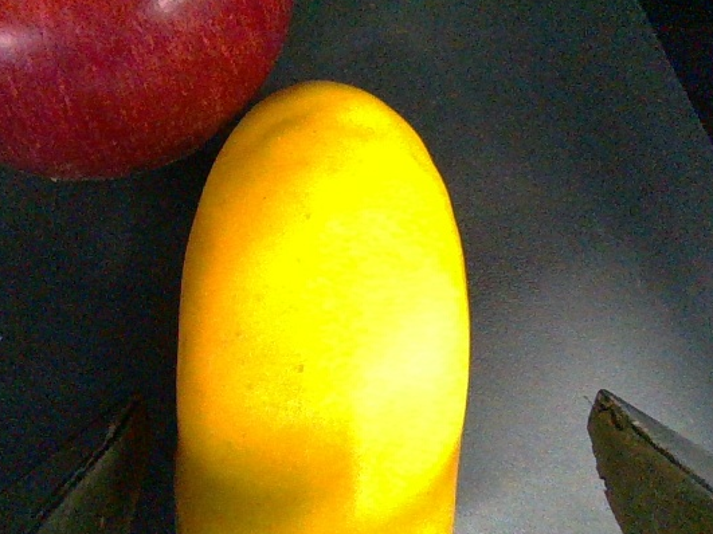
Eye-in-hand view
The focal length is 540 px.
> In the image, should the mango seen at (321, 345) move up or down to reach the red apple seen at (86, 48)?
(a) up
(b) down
a
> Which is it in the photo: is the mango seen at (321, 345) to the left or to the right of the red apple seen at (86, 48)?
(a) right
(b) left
a
